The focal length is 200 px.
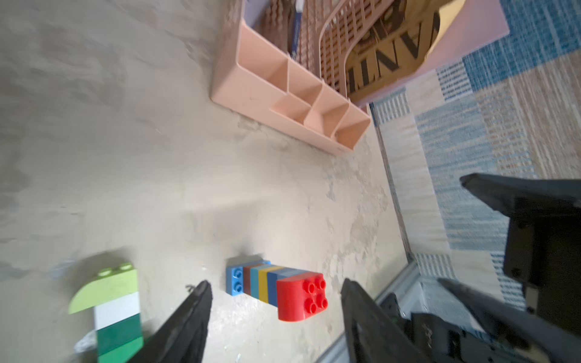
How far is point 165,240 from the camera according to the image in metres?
0.239

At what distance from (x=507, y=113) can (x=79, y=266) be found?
842 millimetres

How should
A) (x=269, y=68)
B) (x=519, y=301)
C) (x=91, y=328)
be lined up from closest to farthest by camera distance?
(x=91, y=328) < (x=269, y=68) < (x=519, y=301)

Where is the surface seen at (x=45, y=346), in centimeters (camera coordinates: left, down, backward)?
(19.7, 13.4, -17.0)

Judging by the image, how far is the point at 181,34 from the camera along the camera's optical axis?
0.305 metres

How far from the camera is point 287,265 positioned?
0.344 metres

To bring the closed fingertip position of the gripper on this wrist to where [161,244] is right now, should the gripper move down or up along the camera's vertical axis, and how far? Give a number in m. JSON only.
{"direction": "down", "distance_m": 0.024}

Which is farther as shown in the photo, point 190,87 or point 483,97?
point 483,97

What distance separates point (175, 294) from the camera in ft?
0.770

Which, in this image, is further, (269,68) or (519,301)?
(519,301)

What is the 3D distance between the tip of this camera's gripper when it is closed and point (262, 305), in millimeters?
244

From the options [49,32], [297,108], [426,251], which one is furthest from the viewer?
[426,251]

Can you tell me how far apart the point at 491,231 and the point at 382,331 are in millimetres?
706

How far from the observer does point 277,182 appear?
36.6cm

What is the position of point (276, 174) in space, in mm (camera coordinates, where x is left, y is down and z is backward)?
(8, -2, -367)

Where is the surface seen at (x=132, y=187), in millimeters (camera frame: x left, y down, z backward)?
(168, 12, -230)

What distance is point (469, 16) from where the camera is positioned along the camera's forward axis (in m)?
0.289

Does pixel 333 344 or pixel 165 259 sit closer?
pixel 165 259

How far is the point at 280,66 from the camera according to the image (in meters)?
0.310

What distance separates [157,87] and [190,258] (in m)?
0.212

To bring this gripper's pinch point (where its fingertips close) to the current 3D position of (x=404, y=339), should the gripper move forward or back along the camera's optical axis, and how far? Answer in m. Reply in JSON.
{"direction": "back", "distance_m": 0.032}

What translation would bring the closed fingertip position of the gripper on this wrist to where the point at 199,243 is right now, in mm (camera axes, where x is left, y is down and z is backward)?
(105, 31, -167)

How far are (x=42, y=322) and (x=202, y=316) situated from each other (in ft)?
0.659

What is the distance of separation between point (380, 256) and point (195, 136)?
535 millimetres

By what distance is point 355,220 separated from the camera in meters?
0.503

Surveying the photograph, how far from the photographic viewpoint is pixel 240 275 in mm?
269

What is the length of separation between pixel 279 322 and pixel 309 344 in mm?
80
